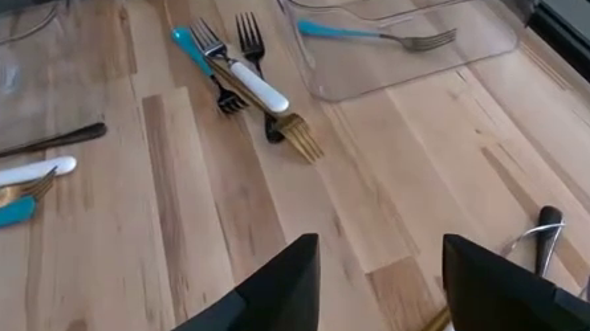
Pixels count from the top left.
### What's the depth of the spot at (227, 107) in this frame in mm?
About 416 mm

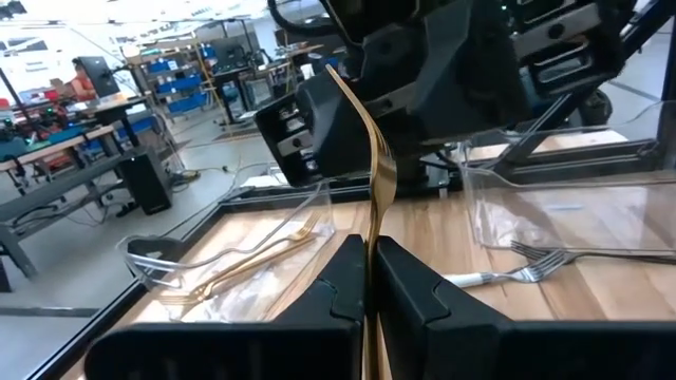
### What's the depth of the spot at (426, 176) in this frame in mm?
About 574 mm

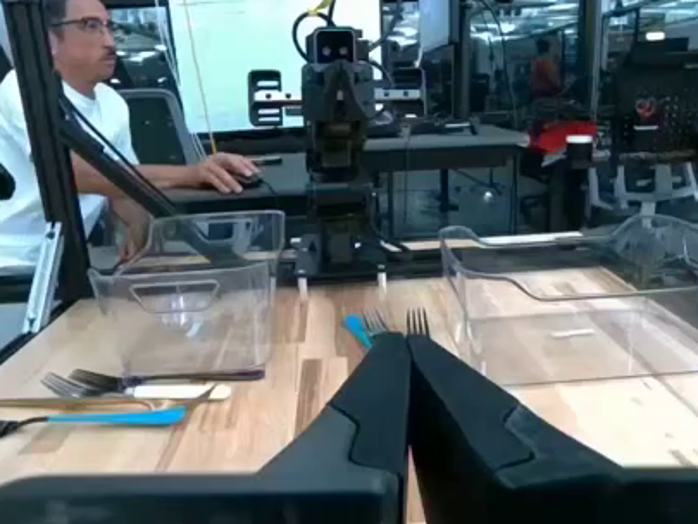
### What's the depth of the spot at (571, 31) in this frame in mm?
About 3460 mm

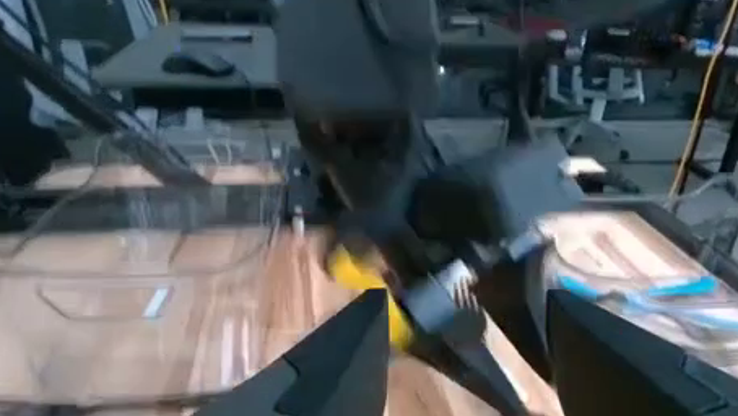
### What's the depth of the spot at (509, 329) in this frame in mm?
About 291 mm

